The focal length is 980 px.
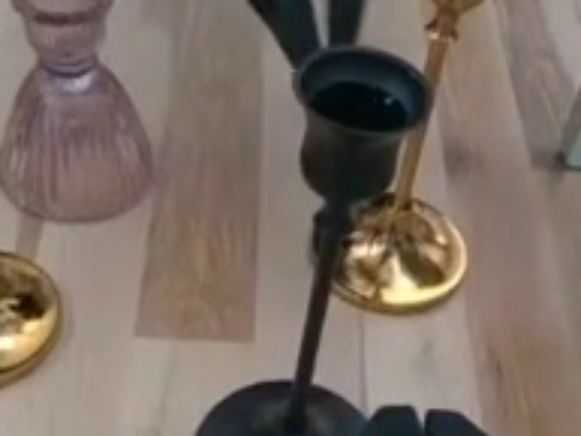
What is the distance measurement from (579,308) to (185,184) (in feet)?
0.597

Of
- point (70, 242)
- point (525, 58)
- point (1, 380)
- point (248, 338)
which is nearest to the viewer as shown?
point (1, 380)

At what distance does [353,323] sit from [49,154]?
0.474ft

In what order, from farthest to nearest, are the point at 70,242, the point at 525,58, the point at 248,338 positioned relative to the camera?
the point at 525,58 → the point at 70,242 → the point at 248,338

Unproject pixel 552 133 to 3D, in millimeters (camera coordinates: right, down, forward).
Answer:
(134, -42, 497)

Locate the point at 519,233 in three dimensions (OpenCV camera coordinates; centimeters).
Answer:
(10.4, 0.7, 44.3)

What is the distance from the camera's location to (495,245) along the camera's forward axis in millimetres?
437

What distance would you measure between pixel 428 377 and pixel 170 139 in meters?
0.171

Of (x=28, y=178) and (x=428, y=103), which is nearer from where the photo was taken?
(x=428, y=103)

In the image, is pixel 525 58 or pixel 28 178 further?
pixel 525 58

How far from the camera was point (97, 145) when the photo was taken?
417 mm

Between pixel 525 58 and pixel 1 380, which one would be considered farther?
pixel 525 58

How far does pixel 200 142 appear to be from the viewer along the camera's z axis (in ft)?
1.531

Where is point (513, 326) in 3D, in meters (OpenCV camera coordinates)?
(0.093, 0.045, 0.403)

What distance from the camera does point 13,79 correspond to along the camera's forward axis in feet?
1.595

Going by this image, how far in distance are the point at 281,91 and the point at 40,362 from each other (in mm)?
198

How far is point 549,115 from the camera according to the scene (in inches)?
19.97

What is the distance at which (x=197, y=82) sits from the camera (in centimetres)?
49.8

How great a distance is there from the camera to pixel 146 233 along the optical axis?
42.2cm

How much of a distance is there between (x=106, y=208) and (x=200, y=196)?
0.137 feet

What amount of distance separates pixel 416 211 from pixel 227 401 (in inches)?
5.12

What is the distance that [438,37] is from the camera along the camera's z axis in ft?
1.099

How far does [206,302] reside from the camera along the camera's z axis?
398 mm
